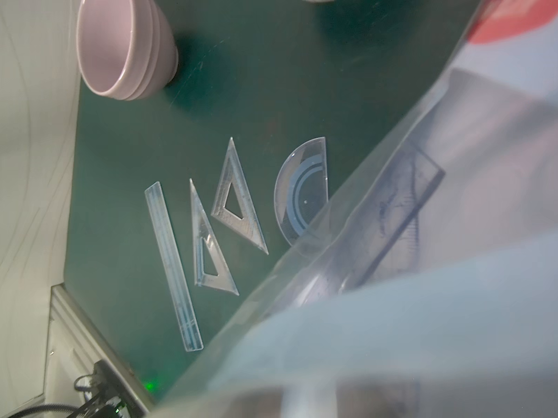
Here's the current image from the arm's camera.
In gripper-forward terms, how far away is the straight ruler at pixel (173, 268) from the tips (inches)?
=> 7.1 in ahead.
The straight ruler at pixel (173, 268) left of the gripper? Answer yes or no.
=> yes
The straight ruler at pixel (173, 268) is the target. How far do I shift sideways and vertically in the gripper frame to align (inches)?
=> It's 7.0 in left and 4.8 in down.
